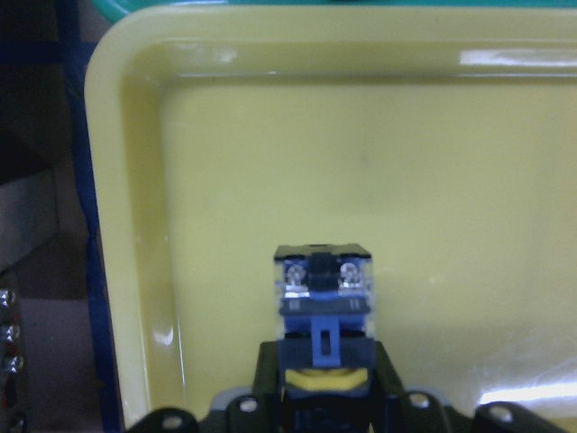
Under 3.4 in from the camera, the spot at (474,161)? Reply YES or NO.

NO.

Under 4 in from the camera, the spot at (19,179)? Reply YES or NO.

NO.

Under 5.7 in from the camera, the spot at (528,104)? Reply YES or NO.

NO.

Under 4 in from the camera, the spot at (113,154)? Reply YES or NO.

NO.

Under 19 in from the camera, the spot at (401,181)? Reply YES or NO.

YES.

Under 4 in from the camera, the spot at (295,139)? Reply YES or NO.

NO.

